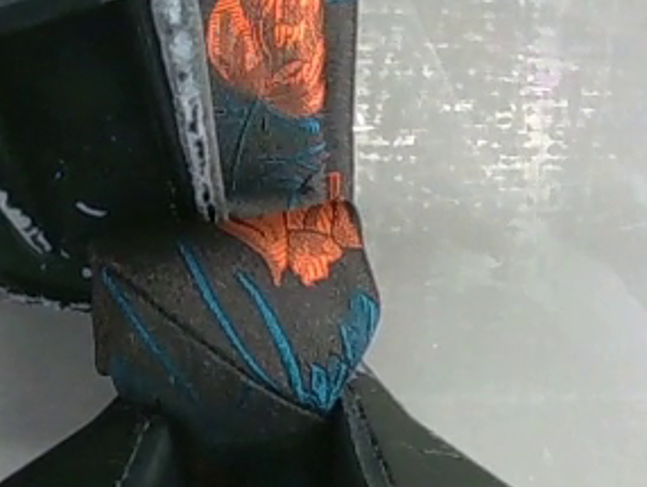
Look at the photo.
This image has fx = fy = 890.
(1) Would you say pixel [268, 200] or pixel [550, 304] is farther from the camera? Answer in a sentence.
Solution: Depth comparison of pixel [268, 200] and pixel [550, 304]: the farther is pixel [550, 304].
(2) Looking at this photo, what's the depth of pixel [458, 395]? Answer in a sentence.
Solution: The camera depth at pixel [458, 395] is 6.4 inches.
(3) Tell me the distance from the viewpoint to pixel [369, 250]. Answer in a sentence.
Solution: Relative to the camera, pixel [369, 250] sits at a depth of 6.0 inches.
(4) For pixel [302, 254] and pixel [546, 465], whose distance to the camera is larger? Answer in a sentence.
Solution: Comparing pixel [302, 254] with pixel [546, 465], the object at greater depth is pixel [546, 465].
